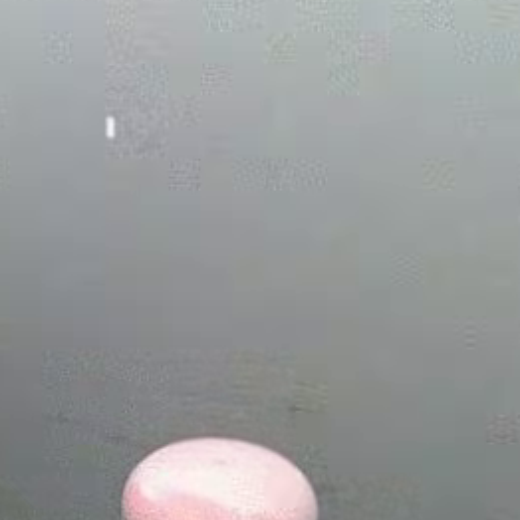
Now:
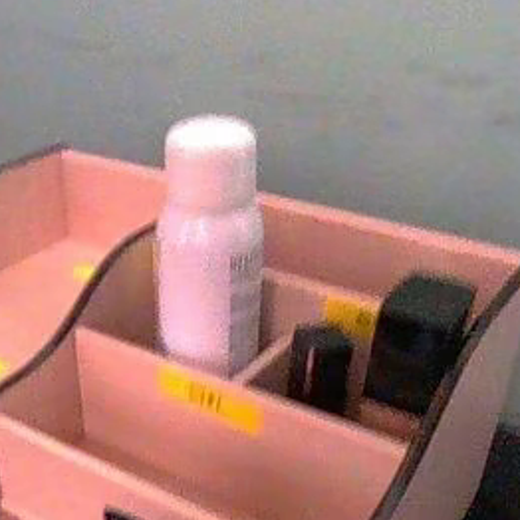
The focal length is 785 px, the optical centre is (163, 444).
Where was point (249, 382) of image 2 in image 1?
out of view
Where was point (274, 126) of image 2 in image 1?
out of view
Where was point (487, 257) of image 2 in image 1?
out of view
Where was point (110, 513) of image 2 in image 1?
out of view
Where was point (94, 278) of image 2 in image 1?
out of view
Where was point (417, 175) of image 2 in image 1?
out of view
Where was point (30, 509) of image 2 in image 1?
out of view
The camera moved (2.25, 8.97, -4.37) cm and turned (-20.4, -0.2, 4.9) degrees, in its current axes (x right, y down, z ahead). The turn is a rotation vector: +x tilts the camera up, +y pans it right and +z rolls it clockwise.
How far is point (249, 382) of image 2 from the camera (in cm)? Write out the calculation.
Match in image 1: out of view, so can't triangulate
Depth by eye ≈ 32.6 cm
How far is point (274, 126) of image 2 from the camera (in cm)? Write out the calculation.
Match in image 1: out of view, so can't triangulate
Depth by eye ≈ 45.7 cm
